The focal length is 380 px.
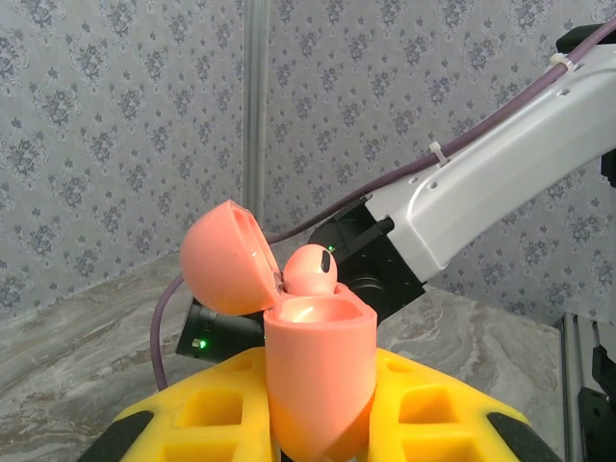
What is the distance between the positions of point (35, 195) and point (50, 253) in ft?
0.33

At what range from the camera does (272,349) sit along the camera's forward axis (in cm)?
6.4

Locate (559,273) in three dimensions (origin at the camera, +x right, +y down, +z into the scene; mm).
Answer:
(448, 75, 660)

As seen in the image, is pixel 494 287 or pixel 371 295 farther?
pixel 494 287

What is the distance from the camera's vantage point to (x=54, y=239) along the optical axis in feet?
2.02

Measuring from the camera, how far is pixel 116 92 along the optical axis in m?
0.63

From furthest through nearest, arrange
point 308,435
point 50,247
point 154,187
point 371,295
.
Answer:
point 154,187 → point 50,247 → point 371,295 → point 308,435

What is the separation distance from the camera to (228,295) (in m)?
0.07

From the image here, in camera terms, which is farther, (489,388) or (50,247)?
(50,247)

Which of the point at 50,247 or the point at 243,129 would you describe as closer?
the point at 50,247

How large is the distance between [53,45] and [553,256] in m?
0.86

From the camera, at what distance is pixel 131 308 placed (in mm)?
598

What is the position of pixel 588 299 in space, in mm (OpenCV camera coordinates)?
(491, 119, 649)

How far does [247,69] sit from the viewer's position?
83.2 cm

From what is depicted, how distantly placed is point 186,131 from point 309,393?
784mm

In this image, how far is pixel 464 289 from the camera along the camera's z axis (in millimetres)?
752

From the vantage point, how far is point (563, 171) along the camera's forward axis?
0.787 ft

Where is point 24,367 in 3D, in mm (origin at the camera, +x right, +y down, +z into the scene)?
(-354, 171, 469)

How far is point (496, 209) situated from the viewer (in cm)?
24.7

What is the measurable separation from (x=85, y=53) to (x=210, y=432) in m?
0.68

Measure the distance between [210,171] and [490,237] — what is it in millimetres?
601

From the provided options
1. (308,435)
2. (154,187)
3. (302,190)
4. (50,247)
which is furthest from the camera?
(302,190)

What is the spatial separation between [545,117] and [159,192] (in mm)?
694
